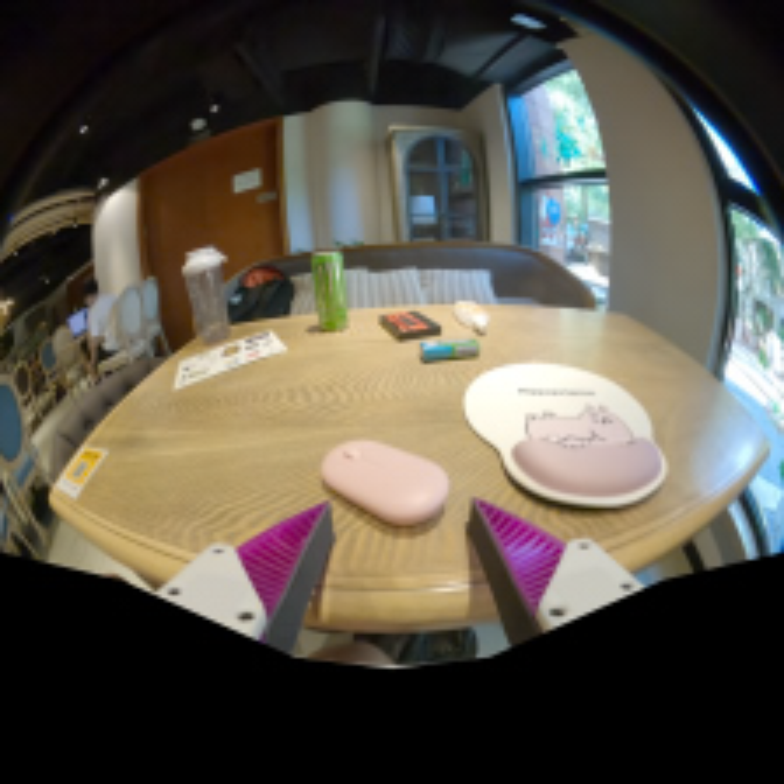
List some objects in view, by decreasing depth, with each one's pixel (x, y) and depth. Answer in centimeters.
white chair: [152, 313], 234.2 cm
small white object: [250, 180], 229.0 cm
striped cushion: [439, 285], 131.6 cm
black backpack: [271, 299], 131.1 cm
striped cushion: [365, 288], 129.6 cm
small white object: [470, 313], 54.5 cm
white paper sheet: [260, 344], 53.5 cm
green can: [327, 267], 50.1 cm
small white object: [197, 260], 49.2 cm
cat mouse pad: [572, 435], 25.3 cm
pink computer mouse: [397, 488], 20.1 cm
small white object: [215, 586], 6.8 cm
small white object: [586, 579], 6.7 cm

